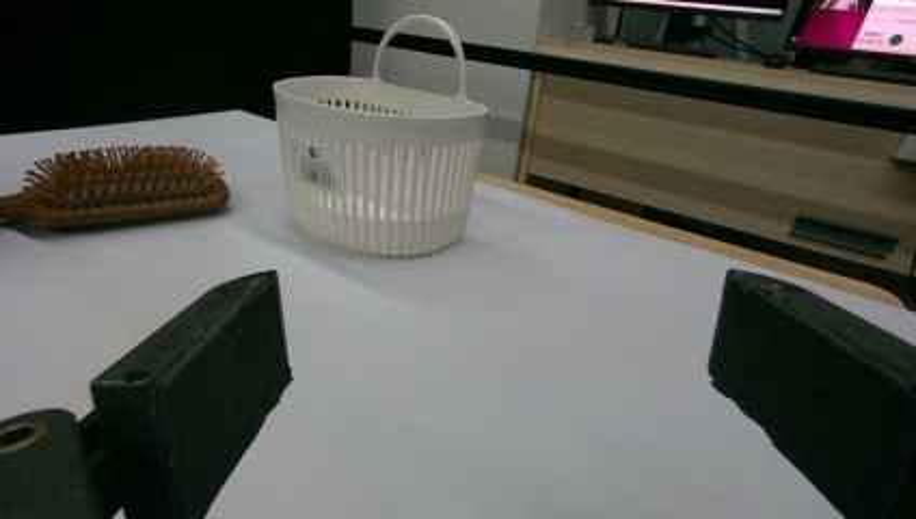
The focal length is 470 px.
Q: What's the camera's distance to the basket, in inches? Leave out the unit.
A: 11.4
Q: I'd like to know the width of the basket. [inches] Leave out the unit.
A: 5.5
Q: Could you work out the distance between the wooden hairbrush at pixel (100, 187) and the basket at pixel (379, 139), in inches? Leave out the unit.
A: 8.3
